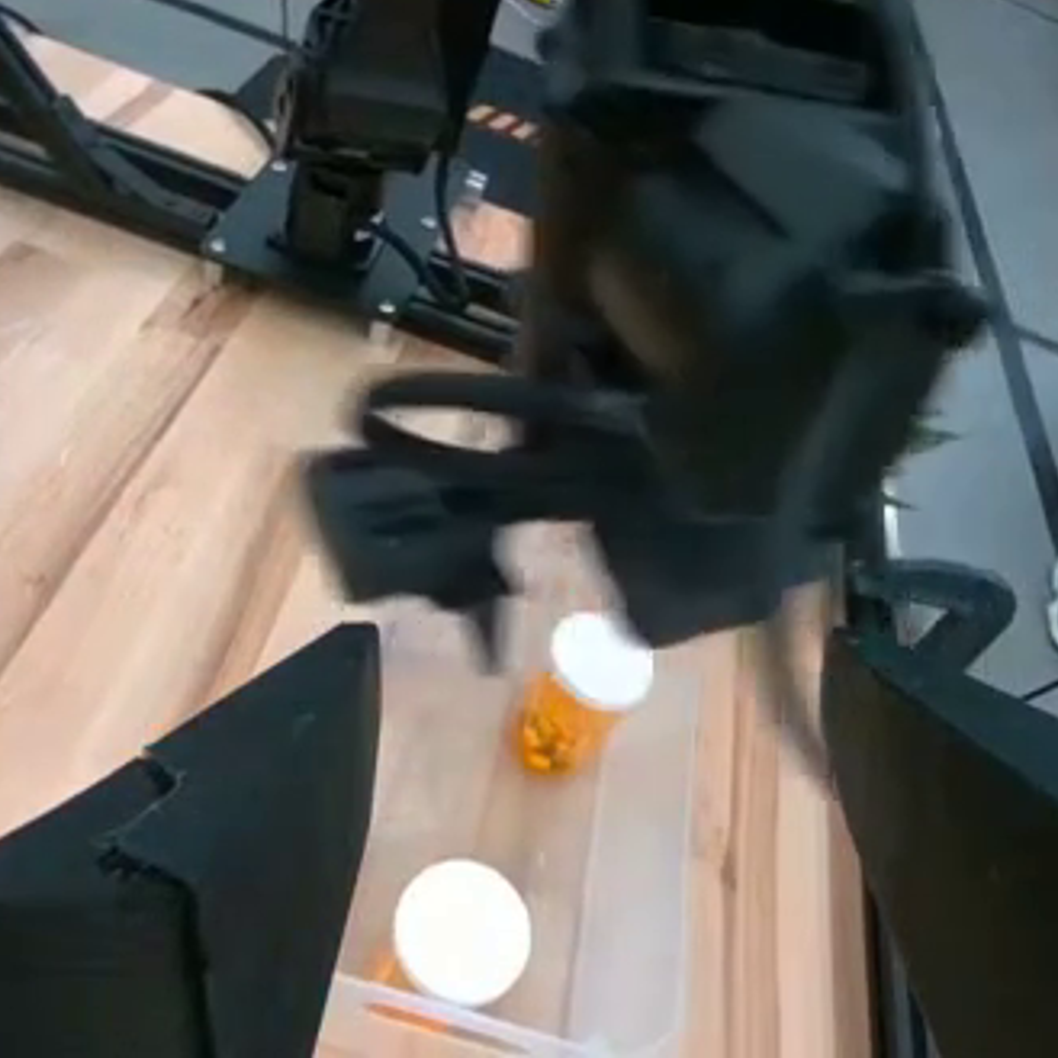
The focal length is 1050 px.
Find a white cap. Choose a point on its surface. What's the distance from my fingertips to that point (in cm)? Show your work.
Where the fingertips would meet: pixel (616, 663), depth ≈ 10.9 cm
White cap: pixel (464, 918), depth ≈ 34.2 cm
Ahead = object depth - fingertip depth = 34.2 - 10.9 = 23.3 cm
Right of the fingertips ≈ -2.7 cm
Down from the fingertips ≈ 12.4 cm
Distance = sqrt(ahead^2 + right^2 + down^2) = sqrt(23.3^2 + (-2.7)^2 + 12.4^2) = 26.5 cm
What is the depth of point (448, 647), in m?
0.499
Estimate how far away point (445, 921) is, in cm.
34.0
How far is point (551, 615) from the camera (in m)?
0.531
